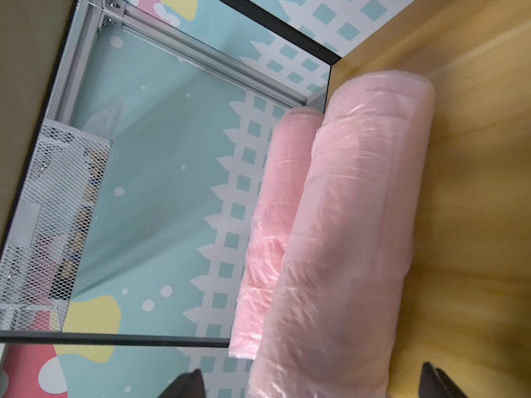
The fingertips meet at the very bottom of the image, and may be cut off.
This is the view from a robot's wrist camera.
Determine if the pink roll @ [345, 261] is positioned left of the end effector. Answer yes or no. no
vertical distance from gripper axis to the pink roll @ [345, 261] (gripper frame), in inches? up 0.7 in
